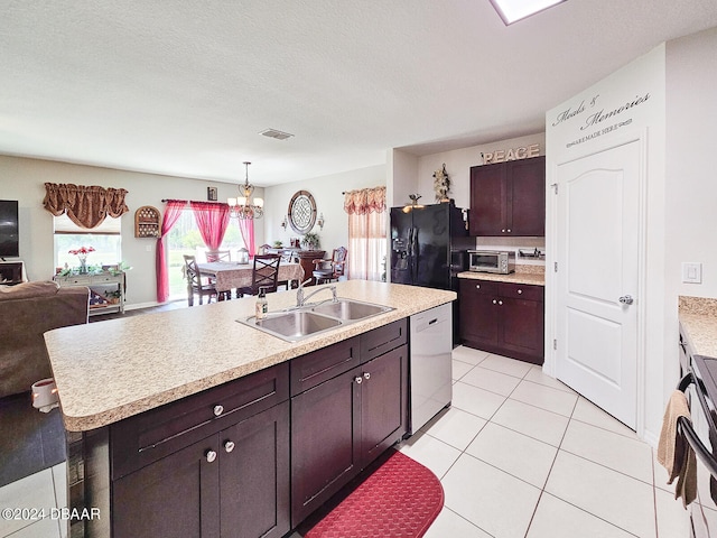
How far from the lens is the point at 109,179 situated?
18.9ft

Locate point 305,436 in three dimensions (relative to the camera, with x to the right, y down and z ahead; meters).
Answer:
(-0.24, 0.75, 1.43)

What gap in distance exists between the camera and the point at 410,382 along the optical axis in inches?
83.6

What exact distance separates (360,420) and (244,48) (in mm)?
2468

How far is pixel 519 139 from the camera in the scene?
4.00m

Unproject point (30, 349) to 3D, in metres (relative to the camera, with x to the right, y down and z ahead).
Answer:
(-2.86, 0.70, 2.80)

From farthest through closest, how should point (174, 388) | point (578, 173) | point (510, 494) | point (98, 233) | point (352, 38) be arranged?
1. point (98, 233)
2. point (578, 173)
3. point (352, 38)
4. point (510, 494)
5. point (174, 388)

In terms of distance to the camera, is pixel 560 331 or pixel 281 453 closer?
pixel 281 453

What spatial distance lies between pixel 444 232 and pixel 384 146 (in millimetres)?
1558

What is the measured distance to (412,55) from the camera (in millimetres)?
2246

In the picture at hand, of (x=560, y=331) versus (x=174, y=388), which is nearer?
(x=174, y=388)

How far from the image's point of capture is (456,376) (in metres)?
3.18

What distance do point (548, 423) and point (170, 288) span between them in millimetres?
6925

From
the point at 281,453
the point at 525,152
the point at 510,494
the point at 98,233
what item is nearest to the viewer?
the point at 281,453

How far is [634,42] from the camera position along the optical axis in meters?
2.06

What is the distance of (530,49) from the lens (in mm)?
2182

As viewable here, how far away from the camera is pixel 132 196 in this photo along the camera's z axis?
6035 millimetres

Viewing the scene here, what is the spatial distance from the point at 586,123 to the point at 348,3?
7.18ft

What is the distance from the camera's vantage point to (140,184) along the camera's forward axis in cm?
612

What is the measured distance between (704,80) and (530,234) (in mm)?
1833

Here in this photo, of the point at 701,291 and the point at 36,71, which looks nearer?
the point at 701,291

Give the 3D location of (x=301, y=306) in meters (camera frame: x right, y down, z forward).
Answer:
(-0.36, 0.24, 2.04)

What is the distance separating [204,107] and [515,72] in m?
2.77
